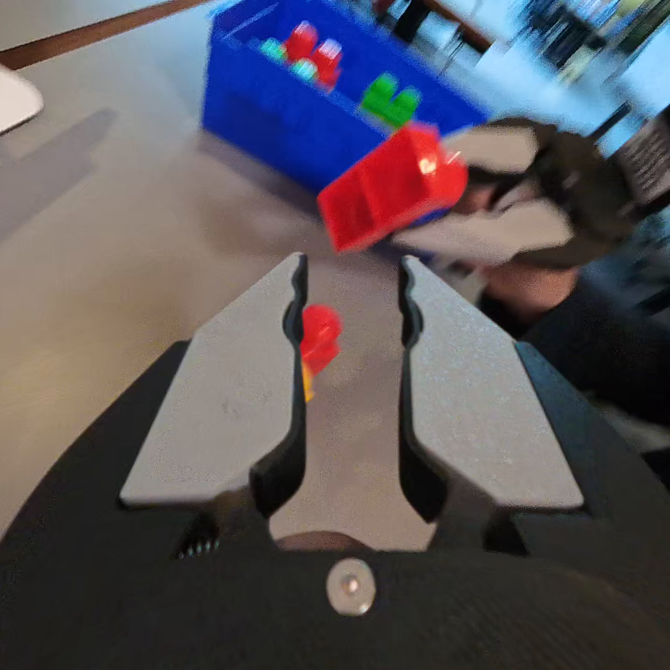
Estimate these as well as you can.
Depth reading at pixel (97, 29)? Roughly is fine. Answer: 0.39 m.
Depth reading at pixel (649, 441)? Roughly is fine. Answer: 0.67 m.
Depth reading at pixel (138, 207)? Roughly is fine. Answer: 0.31 m.
Depth reading at pixel (357, 463)? Roughly is fine. Answer: 0.29 m.
Depth reading at pixel (515, 135)? Roughly is fine. Answer: 0.22 m.
Depth reading at pixel (378, 237)? Roughly is fine. Answer: 0.19 m.
How far is pixel (620, 342) from me, looking through this camera? Roughly is fine. Answer: 0.43 m.
